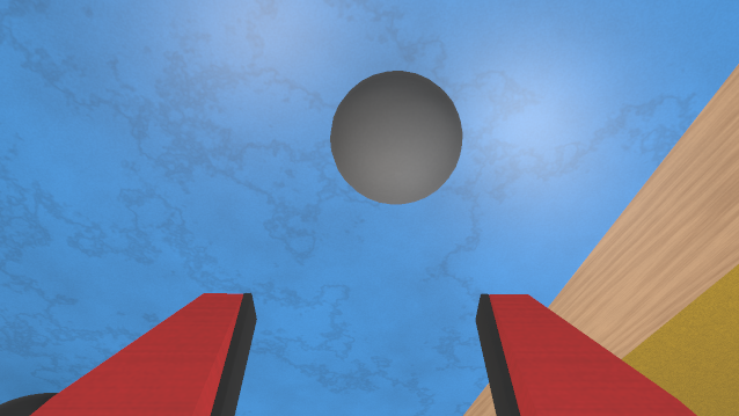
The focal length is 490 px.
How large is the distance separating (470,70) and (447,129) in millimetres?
33

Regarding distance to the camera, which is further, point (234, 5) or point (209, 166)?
point (209, 166)

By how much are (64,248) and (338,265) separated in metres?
0.114

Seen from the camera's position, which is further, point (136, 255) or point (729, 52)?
point (136, 255)

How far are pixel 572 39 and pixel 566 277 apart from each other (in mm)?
105

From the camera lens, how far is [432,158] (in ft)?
0.438

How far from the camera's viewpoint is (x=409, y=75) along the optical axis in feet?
0.456

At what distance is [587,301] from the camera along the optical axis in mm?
223

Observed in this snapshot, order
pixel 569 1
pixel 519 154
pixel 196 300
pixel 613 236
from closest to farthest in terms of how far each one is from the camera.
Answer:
pixel 196 300
pixel 569 1
pixel 519 154
pixel 613 236

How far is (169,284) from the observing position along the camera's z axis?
0.714ft

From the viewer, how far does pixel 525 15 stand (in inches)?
5.79

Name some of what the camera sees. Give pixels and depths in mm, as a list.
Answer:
- ball (396, 137): 130 mm

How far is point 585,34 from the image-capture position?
0.150 metres

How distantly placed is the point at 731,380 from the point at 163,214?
221.1cm

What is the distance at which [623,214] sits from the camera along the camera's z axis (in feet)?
0.632

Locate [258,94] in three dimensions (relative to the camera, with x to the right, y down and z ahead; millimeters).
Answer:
(-37, -37, 163)

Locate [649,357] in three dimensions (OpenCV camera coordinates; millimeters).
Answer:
(972, 519, 1713)

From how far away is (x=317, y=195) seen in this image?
0.615 feet
